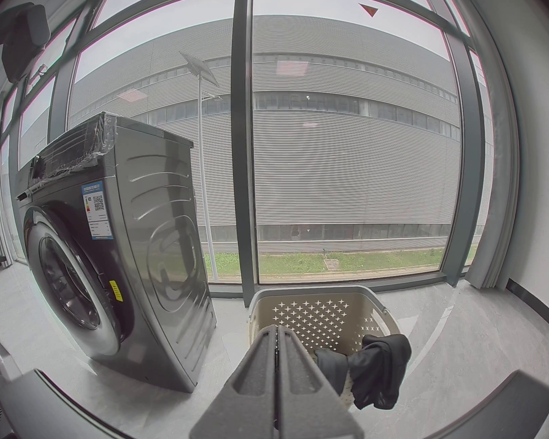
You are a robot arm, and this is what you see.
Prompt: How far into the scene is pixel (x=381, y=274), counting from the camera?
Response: 1031 mm.

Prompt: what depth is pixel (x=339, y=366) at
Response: 271 mm.

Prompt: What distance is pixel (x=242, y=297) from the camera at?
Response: 957 mm.

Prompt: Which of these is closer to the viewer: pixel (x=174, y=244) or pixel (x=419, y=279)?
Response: Pixel (x=174, y=244).

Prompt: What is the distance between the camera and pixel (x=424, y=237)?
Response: 967 mm.

